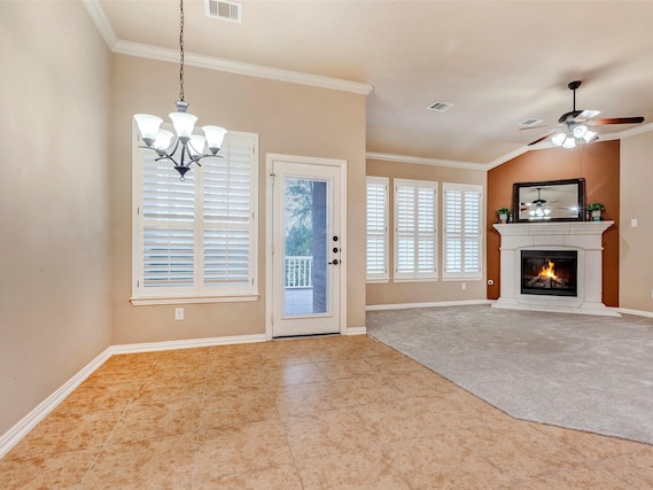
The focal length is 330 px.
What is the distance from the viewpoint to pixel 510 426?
210 centimetres

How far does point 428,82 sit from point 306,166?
73.5 inches

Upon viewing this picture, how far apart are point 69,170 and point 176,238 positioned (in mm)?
1200

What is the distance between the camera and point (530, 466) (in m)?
1.71

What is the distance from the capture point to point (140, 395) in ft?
8.34

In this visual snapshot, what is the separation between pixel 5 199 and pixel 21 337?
844 mm

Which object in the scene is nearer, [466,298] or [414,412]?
[414,412]

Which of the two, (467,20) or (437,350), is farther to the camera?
(437,350)

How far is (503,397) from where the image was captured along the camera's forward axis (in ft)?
8.18

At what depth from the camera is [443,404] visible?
2392mm

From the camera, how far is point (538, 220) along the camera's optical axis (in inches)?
245

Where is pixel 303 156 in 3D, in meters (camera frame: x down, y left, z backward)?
(-1.09, 0.28, -4.02)

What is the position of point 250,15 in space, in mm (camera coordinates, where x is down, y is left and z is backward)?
(-2075, 682, -2963)

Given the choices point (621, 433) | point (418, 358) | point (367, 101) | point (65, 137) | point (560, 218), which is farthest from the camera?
point (560, 218)

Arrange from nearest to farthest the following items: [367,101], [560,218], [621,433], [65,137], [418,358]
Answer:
[621,433] → [65,137] → [418,358] → [367,101] → [560,218]

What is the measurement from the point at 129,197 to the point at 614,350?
220 inches

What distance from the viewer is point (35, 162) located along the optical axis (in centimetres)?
217

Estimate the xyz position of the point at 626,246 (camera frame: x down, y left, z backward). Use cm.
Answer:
(2, -519, -562)

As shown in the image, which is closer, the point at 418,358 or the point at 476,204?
the point at 418,358

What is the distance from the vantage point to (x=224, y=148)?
375 cm

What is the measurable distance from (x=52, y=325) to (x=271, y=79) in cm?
326

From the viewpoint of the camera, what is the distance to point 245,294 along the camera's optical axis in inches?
151

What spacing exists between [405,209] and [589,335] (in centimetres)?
336
